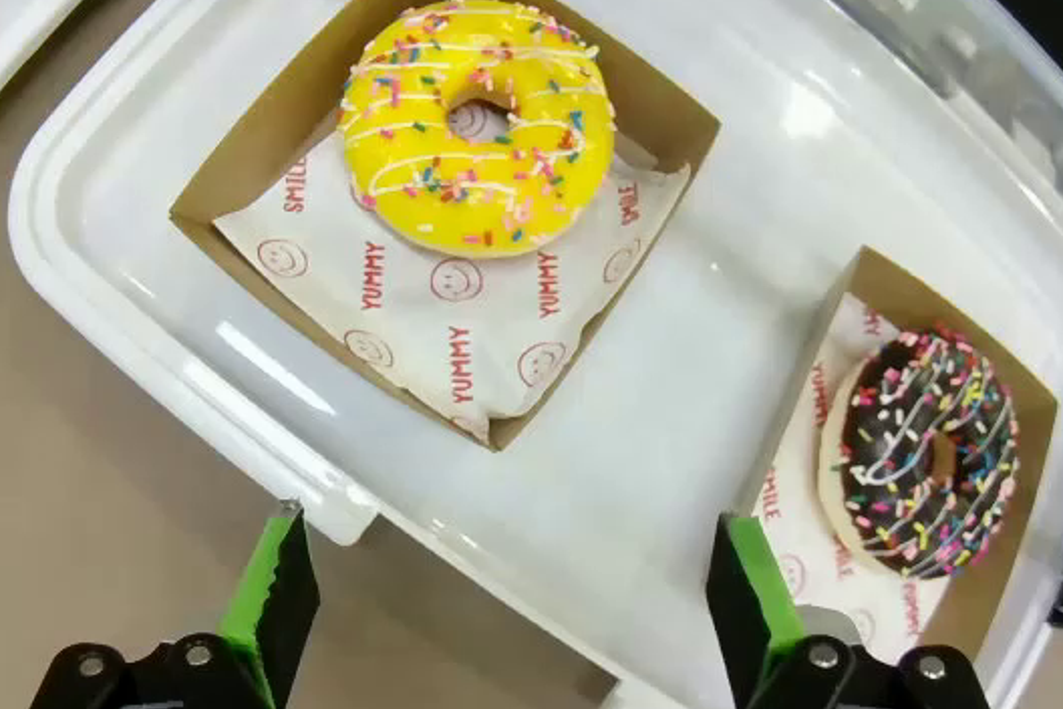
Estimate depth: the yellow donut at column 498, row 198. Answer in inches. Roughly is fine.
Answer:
That's 9 in.
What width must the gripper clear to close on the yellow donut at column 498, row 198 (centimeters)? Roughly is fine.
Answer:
Close to 9 cm.
